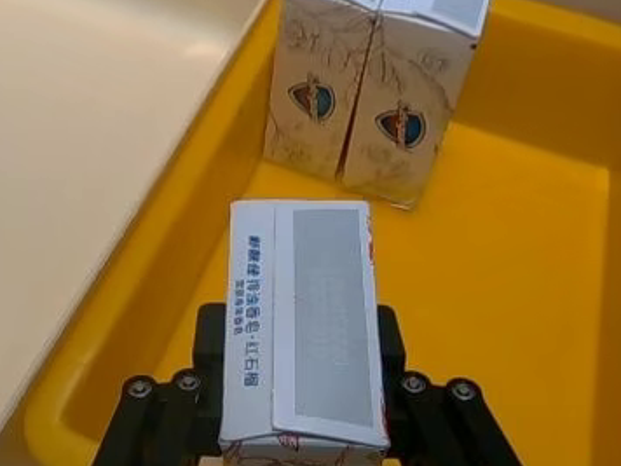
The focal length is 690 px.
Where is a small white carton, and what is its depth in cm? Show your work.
Position in the image: (304, 372)
Edges: (225, 336), (377, 336)
Apparent size = 377 - 225 = 152 px
Actual size ≈ 3.3 cm
Distance from the camera = focal length · actual size / apparent size = 690 · 3.3 / 152 = 15.0 cm
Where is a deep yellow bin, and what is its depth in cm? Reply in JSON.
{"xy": [552, 273], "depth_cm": 29.2}
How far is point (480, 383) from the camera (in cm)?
26.2
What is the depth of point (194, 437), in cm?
14.2
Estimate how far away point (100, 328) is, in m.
0.191
